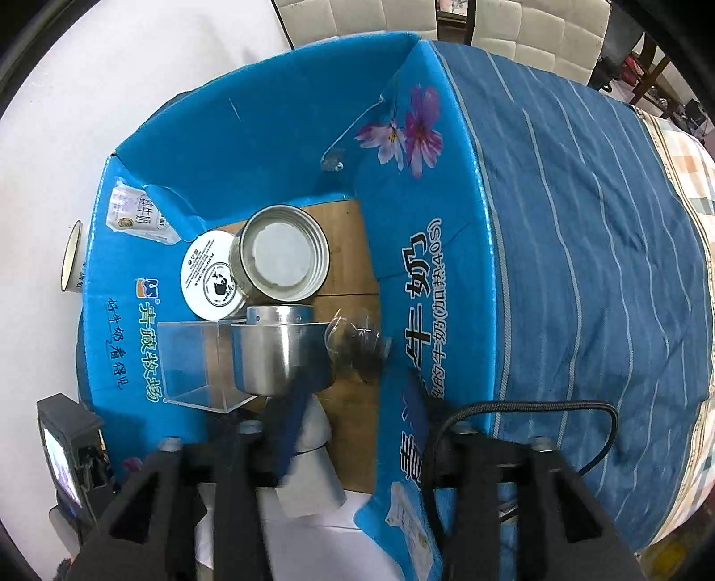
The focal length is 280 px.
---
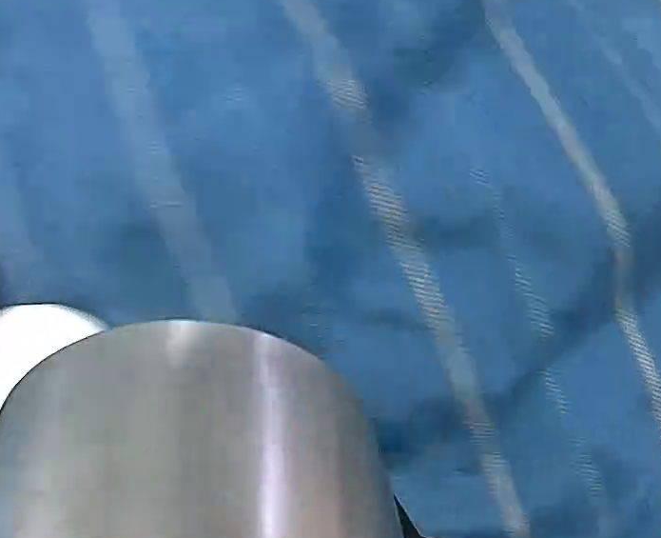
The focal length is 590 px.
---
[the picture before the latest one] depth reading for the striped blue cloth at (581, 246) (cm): 18.2
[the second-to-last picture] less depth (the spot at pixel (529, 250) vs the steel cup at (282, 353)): steel cup at (282, 353)
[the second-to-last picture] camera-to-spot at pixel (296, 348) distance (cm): 15.6
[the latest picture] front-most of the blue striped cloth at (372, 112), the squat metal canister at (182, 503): squat metal canister
